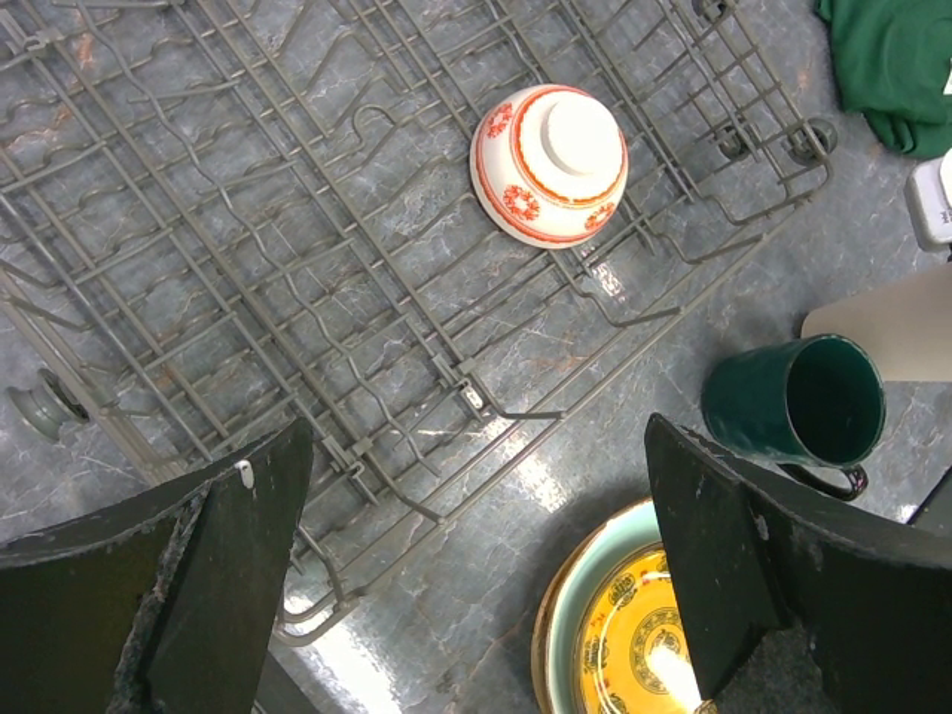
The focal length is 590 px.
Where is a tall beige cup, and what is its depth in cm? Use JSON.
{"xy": [900, 320], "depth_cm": 39.4}
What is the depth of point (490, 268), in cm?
40.4
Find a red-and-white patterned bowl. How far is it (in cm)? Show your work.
Location: (546, 152)
Opposite edges: (548, 85), (548, 247)
Apparent size = 247 − 85 = 162 px
Actual size ≈ 10.3 cm
Depth = focal length × actual size ÷ apparent size = 590 × 10.3 ÷ 162 = 37.5 cm
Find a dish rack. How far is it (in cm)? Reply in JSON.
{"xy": [249, 244], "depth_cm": 35.5}
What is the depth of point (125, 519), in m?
0.08
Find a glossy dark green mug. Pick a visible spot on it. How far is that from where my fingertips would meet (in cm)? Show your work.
Where the fingertips would meet: pixel (477, 431), depth ≈ 14.9 cm
Glossy dark green mug: pixel (801, 402), depth ≈ 44.8 cm
Forward = object depth − fingertip depth = 44.8 − 14.9 = 29.9 cm
Right of the fingertips ≈ 24.6 cm
Down from the fingertips ≈ 1.5 cm
Total distance = √(forward² + right² + down²) = √(29.9² + 24.6² + 1.5²) = 38.7 cm
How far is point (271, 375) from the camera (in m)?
0.35
